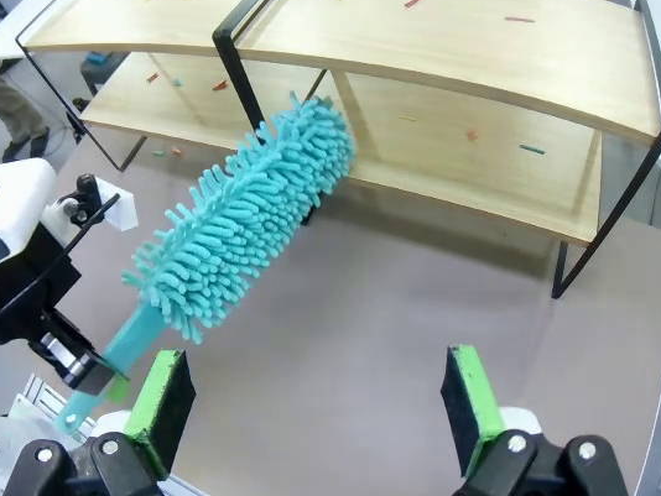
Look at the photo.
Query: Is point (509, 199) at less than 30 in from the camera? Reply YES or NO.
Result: YES
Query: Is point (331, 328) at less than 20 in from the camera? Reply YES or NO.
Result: NO
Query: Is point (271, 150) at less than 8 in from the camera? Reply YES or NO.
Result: NO
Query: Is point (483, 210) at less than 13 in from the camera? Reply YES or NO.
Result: NO
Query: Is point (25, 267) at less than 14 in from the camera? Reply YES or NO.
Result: YES
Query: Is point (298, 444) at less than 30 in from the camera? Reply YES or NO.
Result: YES
